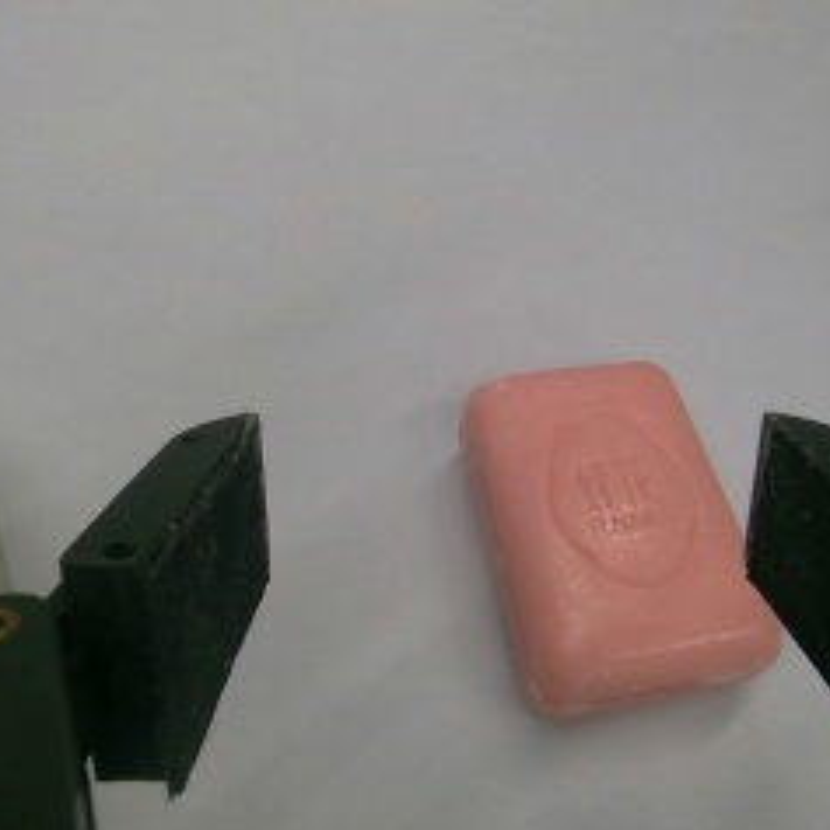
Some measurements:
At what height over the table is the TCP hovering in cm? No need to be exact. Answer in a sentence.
The tool tip's height over the table is 7 centimeters.

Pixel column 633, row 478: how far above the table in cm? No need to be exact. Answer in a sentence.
Relative to the table, the height of pixel column 633, row 478 is 3 centimeters.

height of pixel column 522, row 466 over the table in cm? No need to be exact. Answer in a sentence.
Pixel column 522, row 466 is 3 centimeters above the table.

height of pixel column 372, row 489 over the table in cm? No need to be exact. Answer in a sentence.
Pixel column 372, row 489 is 0 centimeters above the table.

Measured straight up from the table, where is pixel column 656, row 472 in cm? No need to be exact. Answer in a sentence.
Measured up from the table, pixel column 656, row 472 is at 3 centimeters.

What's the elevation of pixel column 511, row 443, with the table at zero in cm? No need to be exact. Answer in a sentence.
Relative to the table, the height of pixel column 511, row 443 is 3 centimeters.

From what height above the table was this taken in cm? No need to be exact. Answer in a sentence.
The lens's height over the table is 17 centimeters.

